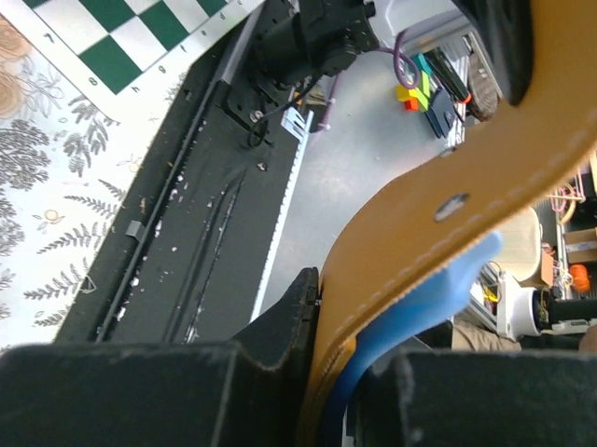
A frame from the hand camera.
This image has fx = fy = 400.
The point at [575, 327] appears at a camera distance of 82.3 centimeters.
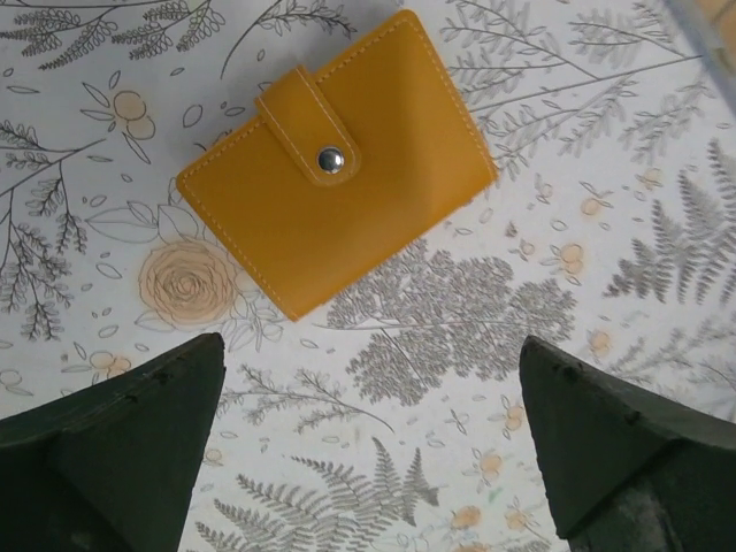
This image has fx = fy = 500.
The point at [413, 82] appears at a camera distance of 17.5 centimeters.
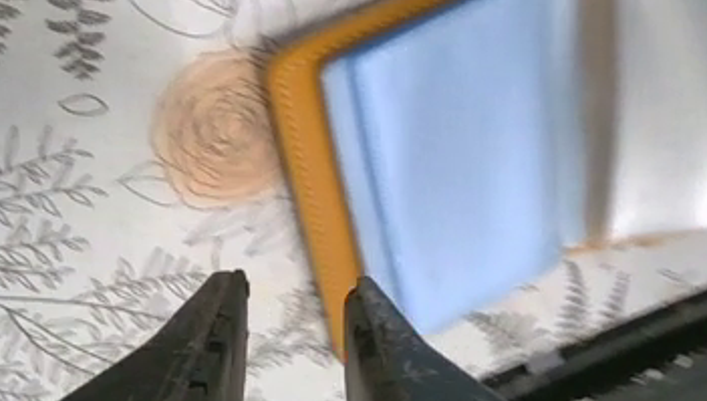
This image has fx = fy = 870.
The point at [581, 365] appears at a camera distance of 31.8 centimeters.
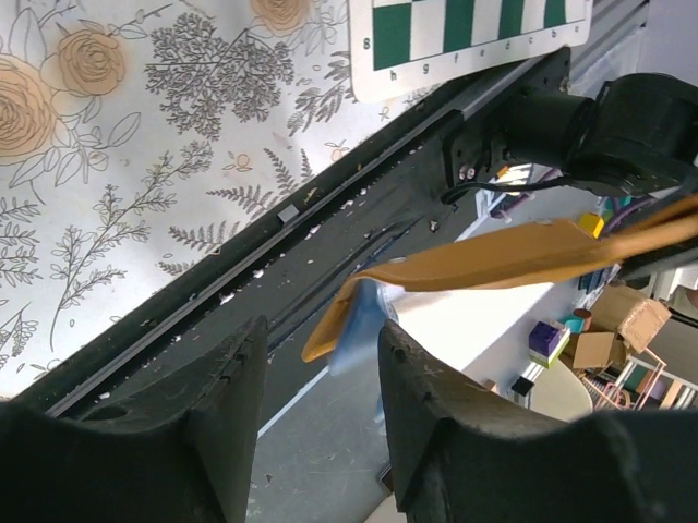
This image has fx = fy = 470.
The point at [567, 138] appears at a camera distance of 39.4 centimeters.
